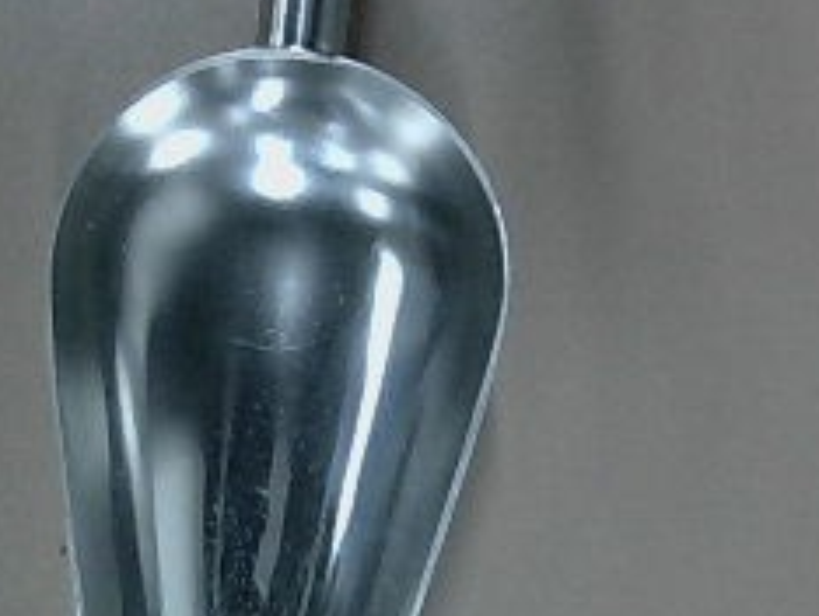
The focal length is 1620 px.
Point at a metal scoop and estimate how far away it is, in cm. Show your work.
Pixel: (278, 239)
Edge pixels: (92, 154), (470, 154)
Apparent size = 470 − 92 = 378 px
True size ≈ 7.8 cm
Depth = focal length × true size ÷ apparent size = 1620 × 7.8 ÷ 378 = 33.4 cm
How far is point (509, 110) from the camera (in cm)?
38.5
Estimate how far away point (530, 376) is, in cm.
38.4
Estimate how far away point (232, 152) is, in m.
0.334
